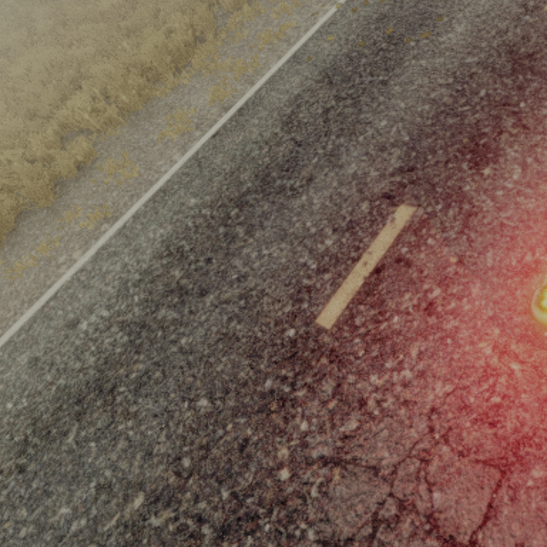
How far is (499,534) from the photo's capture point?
2.66m

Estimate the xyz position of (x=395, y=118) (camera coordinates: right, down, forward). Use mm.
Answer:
(1466, -1836, 5277)

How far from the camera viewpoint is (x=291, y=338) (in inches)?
162

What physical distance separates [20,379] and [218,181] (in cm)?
315

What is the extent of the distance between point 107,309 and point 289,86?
4.01m

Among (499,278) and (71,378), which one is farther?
(71,378)

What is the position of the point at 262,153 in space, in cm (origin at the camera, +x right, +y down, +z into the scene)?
(-10, -156, 600)

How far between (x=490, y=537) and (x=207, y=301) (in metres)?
3.24

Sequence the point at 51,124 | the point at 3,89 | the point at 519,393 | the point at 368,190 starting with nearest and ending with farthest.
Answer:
the point at 519,393
the point at 368,190
the point at 51,124
the point at 3,89

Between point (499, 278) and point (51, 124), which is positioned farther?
point (51, 124)

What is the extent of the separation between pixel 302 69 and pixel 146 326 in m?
4.47

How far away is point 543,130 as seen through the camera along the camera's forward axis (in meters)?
4.27

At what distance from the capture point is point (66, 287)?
6.09m

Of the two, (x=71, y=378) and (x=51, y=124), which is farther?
(x=51, y=124)

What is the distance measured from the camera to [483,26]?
5635mm

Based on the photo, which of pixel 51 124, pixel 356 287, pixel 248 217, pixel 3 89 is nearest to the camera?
pixel 356 287

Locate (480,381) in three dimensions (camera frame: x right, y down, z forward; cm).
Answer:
(155, 80, 320)

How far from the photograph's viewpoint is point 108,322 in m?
5.29

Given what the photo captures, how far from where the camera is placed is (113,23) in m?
11.8

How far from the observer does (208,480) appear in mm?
3667

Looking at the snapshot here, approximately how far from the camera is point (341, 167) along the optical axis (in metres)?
5.17

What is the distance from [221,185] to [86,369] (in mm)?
2623

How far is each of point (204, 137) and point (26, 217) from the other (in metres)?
3.22
